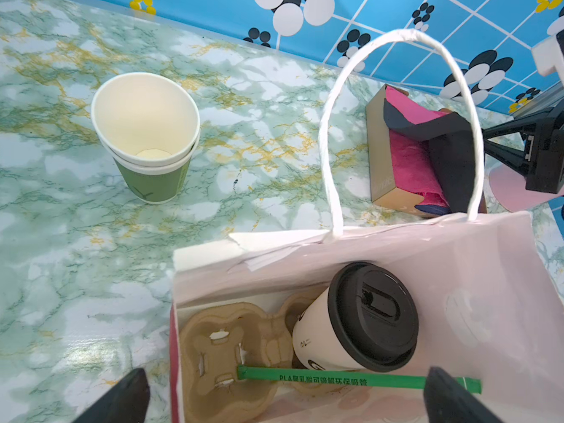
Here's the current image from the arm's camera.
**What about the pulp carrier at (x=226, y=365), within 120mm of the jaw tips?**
No.

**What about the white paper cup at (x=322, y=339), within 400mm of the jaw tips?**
Yes.

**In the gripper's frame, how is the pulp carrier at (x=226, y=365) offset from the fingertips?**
59mm to the left; 183mm down; 149mm forward.

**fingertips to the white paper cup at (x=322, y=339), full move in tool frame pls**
38mm to the right; 115mm down; 121mm forward.

